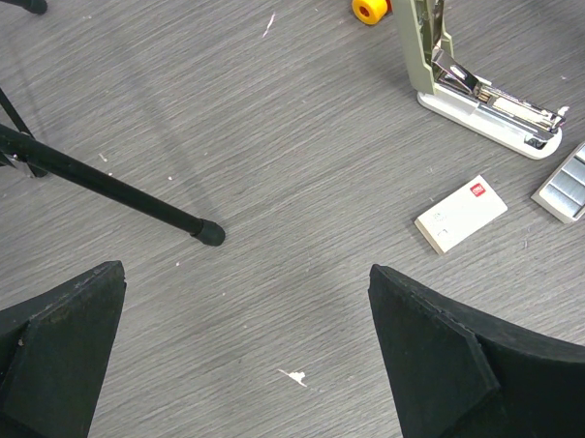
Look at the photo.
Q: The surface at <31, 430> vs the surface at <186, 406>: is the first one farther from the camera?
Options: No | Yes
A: No
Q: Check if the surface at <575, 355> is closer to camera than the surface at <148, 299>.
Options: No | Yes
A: Yes
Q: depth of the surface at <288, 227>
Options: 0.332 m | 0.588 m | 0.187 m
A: 0.332 m
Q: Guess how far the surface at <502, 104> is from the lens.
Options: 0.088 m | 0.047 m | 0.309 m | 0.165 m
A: 0.309 m
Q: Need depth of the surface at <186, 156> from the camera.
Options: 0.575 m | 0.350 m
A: 0.350 m
